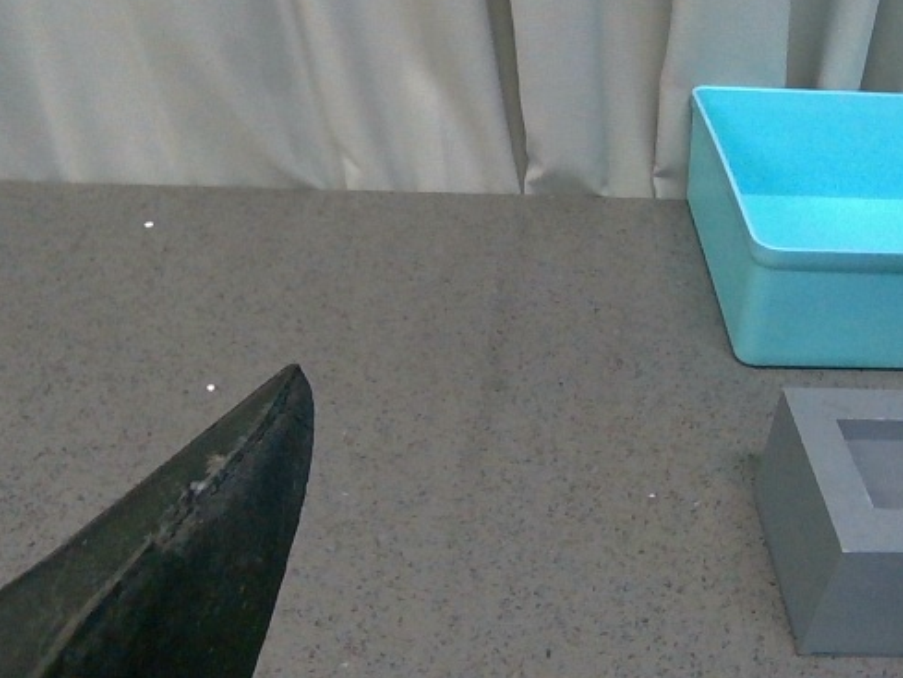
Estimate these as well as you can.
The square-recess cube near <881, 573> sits 0.258 m from the gripper's fingertips.
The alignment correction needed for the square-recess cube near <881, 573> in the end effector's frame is 0.128 m to the right and 0.195 m down.
